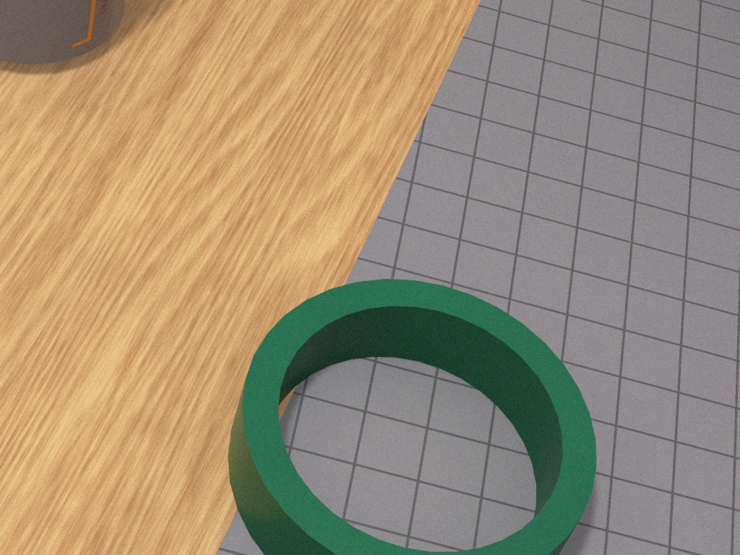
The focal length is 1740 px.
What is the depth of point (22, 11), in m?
0.507
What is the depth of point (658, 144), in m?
0.572
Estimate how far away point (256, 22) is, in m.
0.566
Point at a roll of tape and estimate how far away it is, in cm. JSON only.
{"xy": [431, 340], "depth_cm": 48.6}
